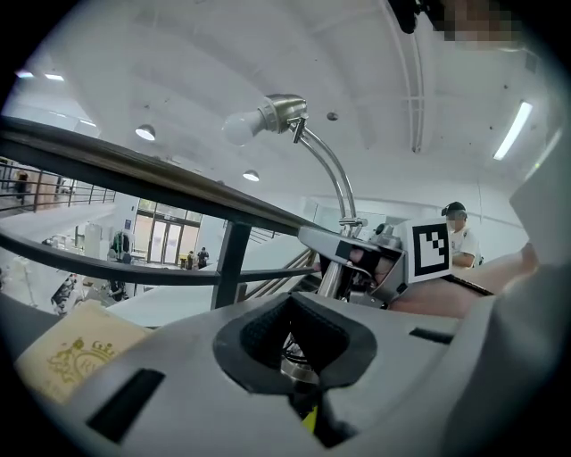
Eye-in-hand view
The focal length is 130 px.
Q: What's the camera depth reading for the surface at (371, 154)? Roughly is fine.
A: Approximately 3.2 meters.
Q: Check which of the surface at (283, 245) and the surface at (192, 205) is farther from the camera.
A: The surface at (283, 245).
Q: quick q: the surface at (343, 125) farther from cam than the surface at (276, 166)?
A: Nope.
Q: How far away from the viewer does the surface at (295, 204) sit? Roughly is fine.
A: Approximately 5.1 meters.
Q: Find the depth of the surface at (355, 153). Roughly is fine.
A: Approximately 3.5 meters.
